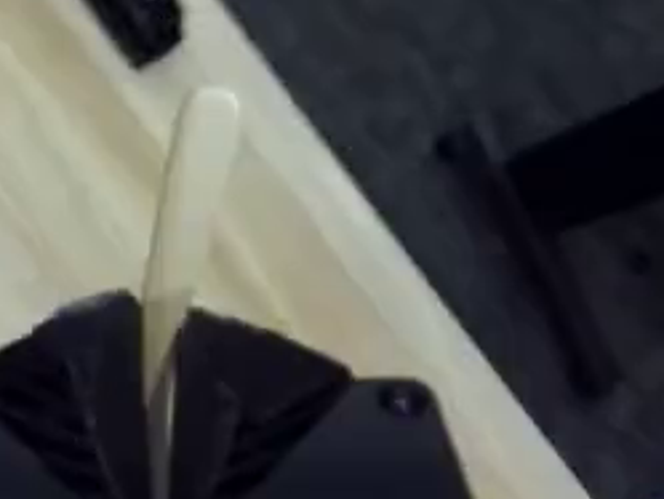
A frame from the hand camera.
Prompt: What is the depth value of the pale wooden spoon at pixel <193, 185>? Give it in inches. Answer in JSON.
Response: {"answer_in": 6.8}

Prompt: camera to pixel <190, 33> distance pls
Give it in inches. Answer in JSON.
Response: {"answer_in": 21.3}

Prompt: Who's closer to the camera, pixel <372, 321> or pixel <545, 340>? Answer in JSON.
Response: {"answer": "pixel <372, 321>"}

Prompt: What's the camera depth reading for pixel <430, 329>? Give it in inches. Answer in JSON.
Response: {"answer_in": 22.8}

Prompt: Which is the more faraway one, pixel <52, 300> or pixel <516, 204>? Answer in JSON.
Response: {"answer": "pixel <516, 204>"}

